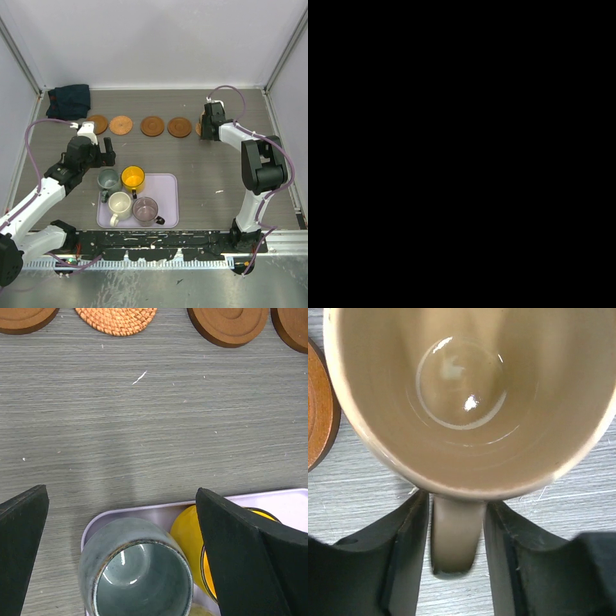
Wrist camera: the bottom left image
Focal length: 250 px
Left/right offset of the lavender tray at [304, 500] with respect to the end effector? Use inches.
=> right: 9.2 in
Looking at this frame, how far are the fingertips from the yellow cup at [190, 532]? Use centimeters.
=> 11.3 cm
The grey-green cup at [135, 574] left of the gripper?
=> nope
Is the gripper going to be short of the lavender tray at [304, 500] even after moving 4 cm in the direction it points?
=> yep
